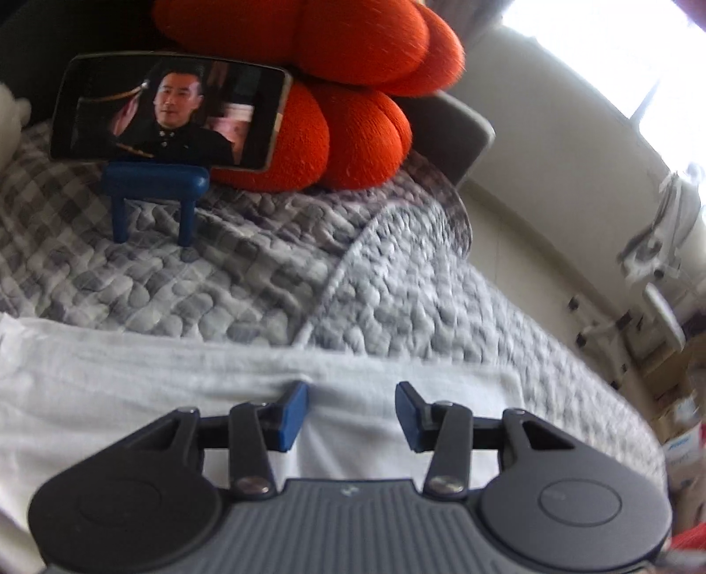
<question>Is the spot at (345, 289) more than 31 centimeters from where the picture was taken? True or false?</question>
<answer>False</answer>
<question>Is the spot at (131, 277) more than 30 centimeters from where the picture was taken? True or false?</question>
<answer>False</answer>
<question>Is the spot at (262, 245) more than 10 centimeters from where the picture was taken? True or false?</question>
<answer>True</answer>
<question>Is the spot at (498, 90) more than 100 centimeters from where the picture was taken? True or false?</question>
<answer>True</answer>
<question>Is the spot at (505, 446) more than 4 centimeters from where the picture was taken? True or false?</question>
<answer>True</answer>
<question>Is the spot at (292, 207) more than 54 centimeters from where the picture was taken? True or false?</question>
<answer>False</answer>
